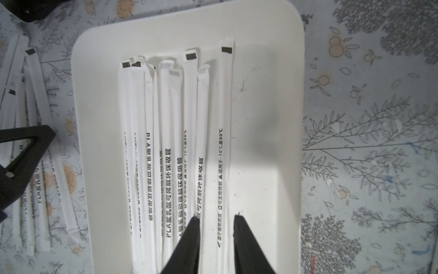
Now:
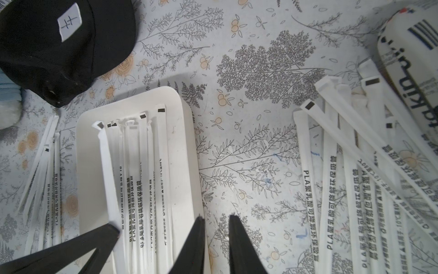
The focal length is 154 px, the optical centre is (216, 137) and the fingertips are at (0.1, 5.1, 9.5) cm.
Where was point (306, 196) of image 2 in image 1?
out of view
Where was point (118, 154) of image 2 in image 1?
[145, 113]
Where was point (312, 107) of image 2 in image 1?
out of view
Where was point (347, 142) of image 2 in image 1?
out of view
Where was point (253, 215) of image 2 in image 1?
[353, 220]
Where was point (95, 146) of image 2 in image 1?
[106, 95]
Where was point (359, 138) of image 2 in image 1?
out of view
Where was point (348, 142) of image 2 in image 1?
out of view
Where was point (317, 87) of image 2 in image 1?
out of view
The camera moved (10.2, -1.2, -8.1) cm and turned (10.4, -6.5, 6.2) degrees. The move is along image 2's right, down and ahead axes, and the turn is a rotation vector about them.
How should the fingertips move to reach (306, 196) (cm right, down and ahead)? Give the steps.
Same point in image 1: out of view, so can't triangulate
Depth ~ 17.2 cm
Right of the camera ~ 10.1 cm
Down from the camera ~ 6.2 cm
From the fingertips = (right, down, depth) - fingertips = (10.1, 6.2, 17.2) - (0.1, 5.1, 9.5) = (10.0, 1.1, 7.7) cm
If I closed now, would that point be between the fingertips? no
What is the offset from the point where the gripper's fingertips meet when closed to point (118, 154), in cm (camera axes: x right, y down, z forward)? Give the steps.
Same point in image 1: (145, 113)
Lens distortion: small
With the camera's turn undone = (145, 113) rotated by (-10.4, 6.5, -6.2) degrees = (165, 148)
Shift in x = 165 - 118 = 47 px
Pixels from centre = 165 - 216 = -51 px
Depth = (focal length * move right - pixels from centre * move ahead) / shift = (154 * 10.2 - (-51) * (-8.1)) / 47 = (1570.8 - 413.1) / 47 = 1157.7 / 47 = 24.6 cm
Right of the camera = (x - centre x) * depth / focal length = (118 - 216) * 24.6 / 154 = -15.7 cm
Down from the camera = (y - centre y) * depth / focal length = (154 - 137) * 24.6 / 154 = 2.7 cm
From the fingertips = (right, down, depth) - fingertips = (-15.7, 2.7, 24.6) - (0.1, 5.1, 9.5) = (-15.8, -2.4, 15.1) cm
If I closed now, would that point be between the fingertips? no
